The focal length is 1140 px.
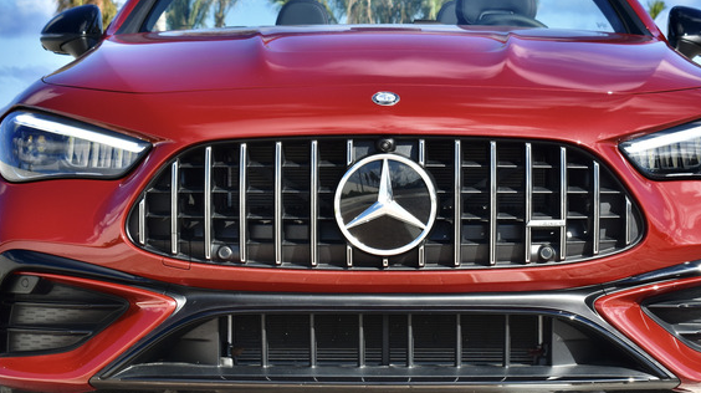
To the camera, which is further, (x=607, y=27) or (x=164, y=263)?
(x=607, y=27)

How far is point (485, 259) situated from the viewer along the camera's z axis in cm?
281

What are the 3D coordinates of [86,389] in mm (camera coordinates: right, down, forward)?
(-675, 494, 2942)

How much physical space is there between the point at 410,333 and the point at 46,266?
0.93m

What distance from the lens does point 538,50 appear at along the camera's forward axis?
334cm

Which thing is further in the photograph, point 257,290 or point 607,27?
point 607,27

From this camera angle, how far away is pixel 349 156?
9.20 ft

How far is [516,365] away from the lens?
2.85 metres

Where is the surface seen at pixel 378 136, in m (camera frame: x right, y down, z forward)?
(0.07, -0.15, 2.82)

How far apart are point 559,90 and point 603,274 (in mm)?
500

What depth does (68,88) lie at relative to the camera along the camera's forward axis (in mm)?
3095

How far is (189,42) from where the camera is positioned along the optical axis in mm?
3530

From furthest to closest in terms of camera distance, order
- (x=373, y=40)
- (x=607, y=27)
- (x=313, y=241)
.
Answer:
(x=607, y=27), (x=373, y=40), (x=313, y=241)

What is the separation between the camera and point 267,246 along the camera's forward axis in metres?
2.82

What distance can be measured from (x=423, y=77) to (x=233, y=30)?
1229mm

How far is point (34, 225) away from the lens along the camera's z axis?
2.90 m

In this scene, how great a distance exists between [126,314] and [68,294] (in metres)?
0.17

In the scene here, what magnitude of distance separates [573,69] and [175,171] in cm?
113

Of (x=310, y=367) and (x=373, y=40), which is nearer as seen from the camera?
(x=310, y=367)

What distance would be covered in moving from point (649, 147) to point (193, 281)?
1.19 m

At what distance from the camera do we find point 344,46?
331cm

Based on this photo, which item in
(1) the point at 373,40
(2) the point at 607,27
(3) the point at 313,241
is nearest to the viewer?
(3) the point at 313,241

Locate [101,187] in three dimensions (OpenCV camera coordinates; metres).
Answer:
(-0.62, -0.02, 2.87)
